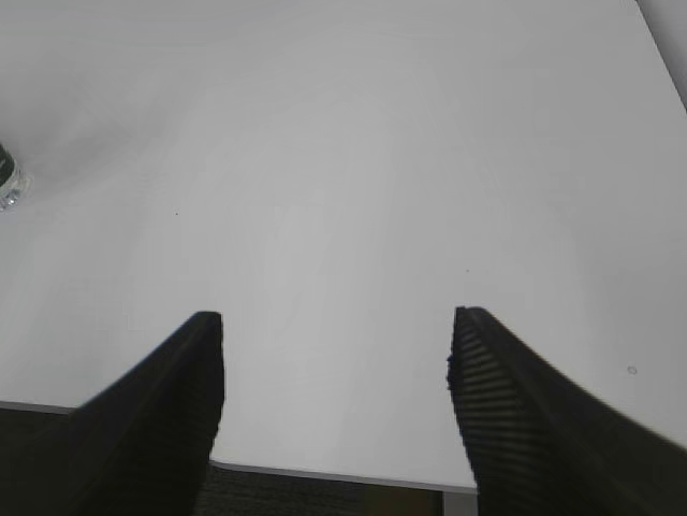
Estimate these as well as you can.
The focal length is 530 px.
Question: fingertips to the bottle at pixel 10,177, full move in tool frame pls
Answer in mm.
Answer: 253 millimeters to the left, 56 millimeters down, 305 millimeters forward

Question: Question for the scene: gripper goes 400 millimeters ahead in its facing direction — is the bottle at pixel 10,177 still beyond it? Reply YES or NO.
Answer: NO

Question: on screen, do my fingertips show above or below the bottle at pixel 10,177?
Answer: below

